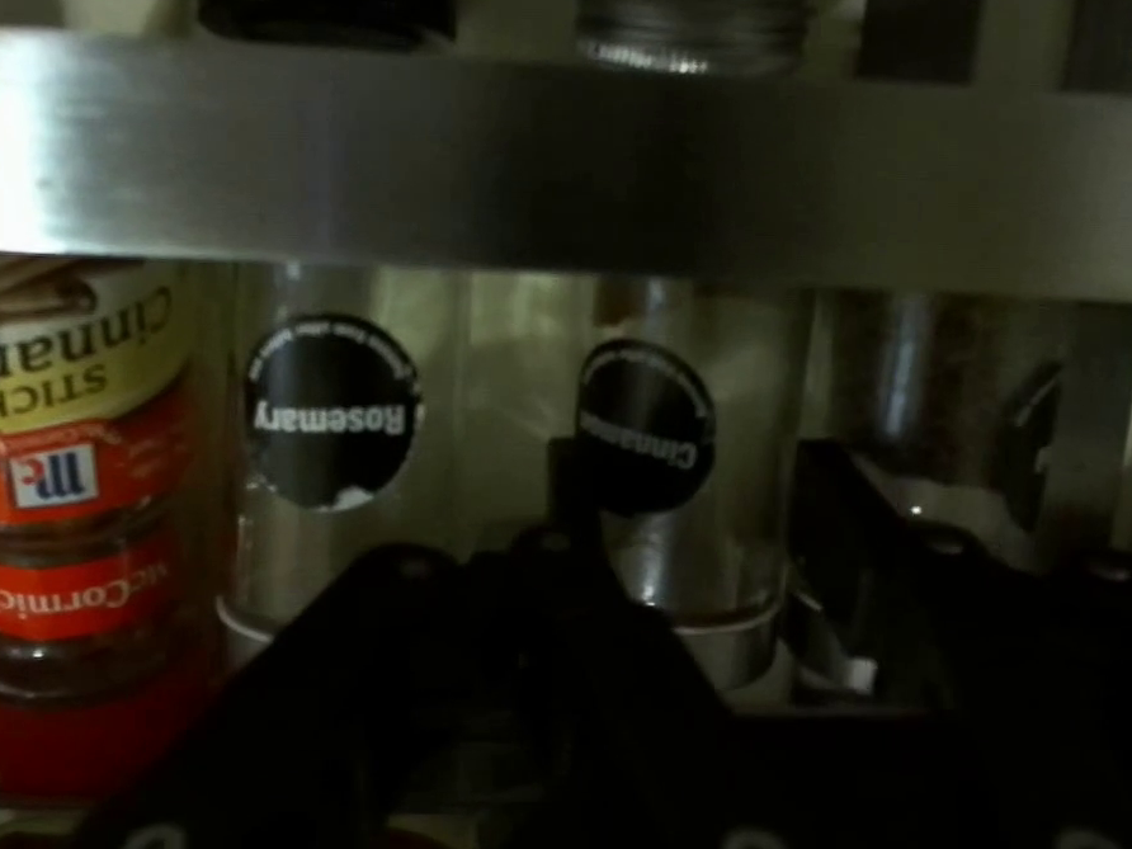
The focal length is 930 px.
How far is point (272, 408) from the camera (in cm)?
14.5
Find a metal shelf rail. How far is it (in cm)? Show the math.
Location: (460, 155)
Endpoints: (505, 267), (516, 63)
Apparent size = √((516 - 505)² + (267 - 63)²) = 204 px
Physical size ≈ 2.3 cm
Distance = focal length × physical size / apparent size = 930 × 2.3 / 204 = 10.5 cm
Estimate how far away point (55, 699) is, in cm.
15.9
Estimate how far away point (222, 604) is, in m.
0.161
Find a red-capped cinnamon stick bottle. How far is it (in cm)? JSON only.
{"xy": [42, 408], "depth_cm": 13.6}
